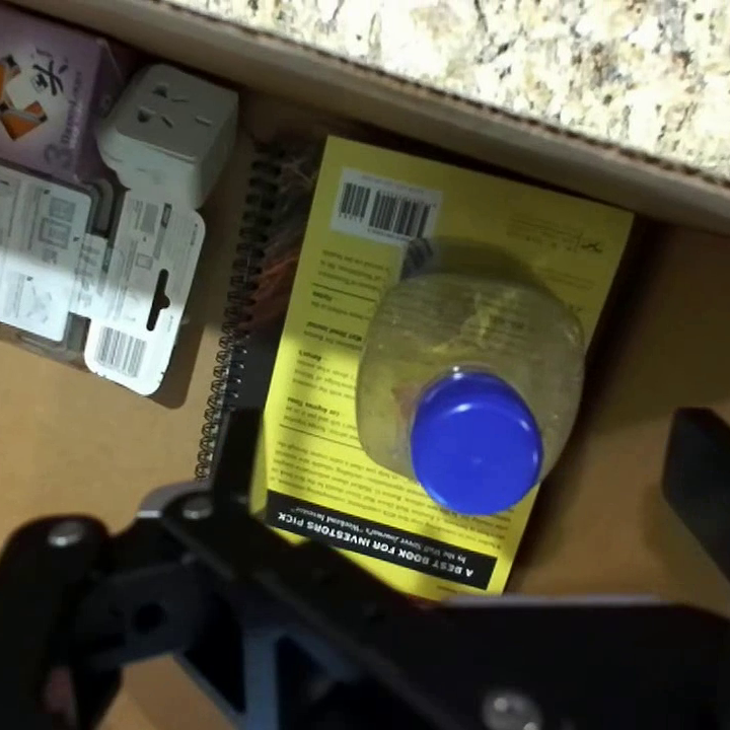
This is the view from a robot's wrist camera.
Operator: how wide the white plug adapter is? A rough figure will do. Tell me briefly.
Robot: About 2 inches, judging by the image.
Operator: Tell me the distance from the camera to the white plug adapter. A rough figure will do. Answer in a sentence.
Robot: It's about 13 inches away.
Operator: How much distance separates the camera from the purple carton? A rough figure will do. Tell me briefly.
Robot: Roughly 13 inches from the viewpoint.
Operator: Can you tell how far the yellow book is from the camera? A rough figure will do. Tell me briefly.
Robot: Maybe 13 inches.
